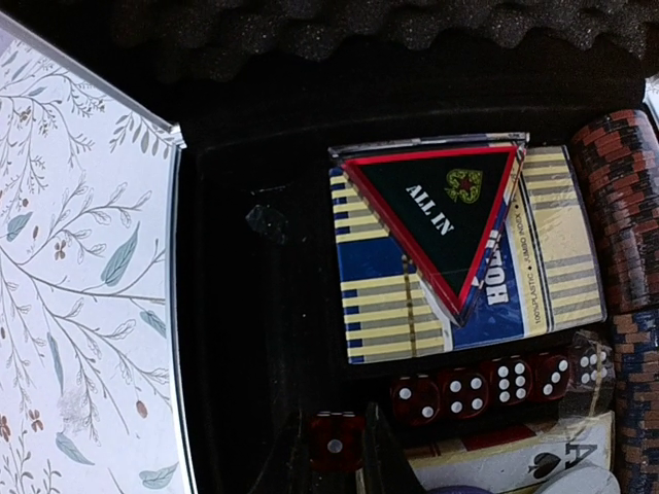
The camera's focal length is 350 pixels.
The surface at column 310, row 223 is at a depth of 130 mm.
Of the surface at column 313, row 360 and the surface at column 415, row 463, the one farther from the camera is the surface at column 313, row 360.
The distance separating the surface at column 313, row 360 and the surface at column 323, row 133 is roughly 79 mm.
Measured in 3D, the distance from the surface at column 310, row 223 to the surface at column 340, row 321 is 40 mm.
